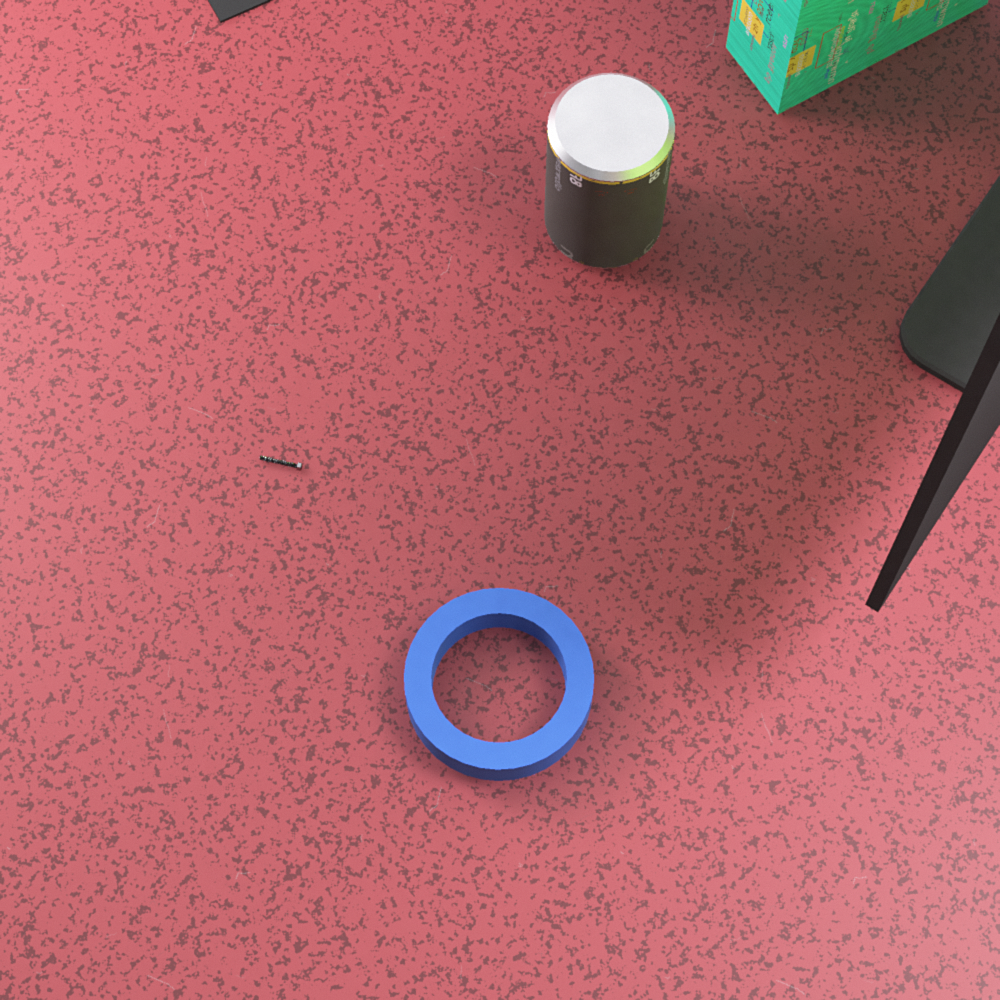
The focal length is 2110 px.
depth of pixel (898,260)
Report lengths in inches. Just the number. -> 51.6
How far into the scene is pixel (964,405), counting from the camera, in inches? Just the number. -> 34.5
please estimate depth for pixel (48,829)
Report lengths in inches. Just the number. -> 46.1
